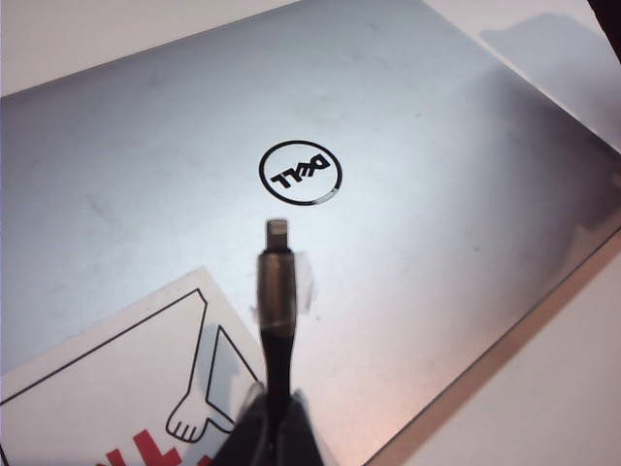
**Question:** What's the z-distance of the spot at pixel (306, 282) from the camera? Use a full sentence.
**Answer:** The estimated depth of the spot at pixel (306, 282) from the camera is 18.2 cm.

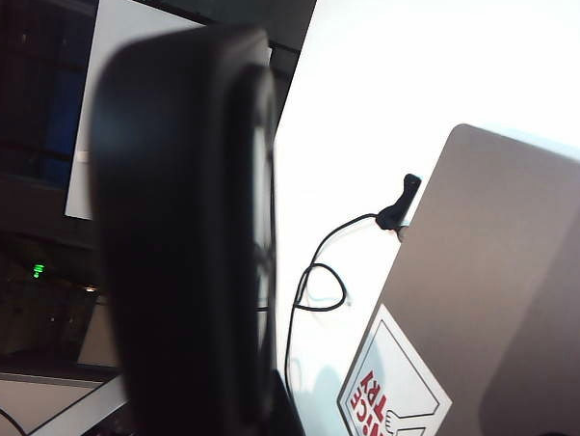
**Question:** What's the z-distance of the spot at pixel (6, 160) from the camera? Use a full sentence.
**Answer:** The estimated depth of the spot at pixel (6, 160) from the camera is 399.5 cm.

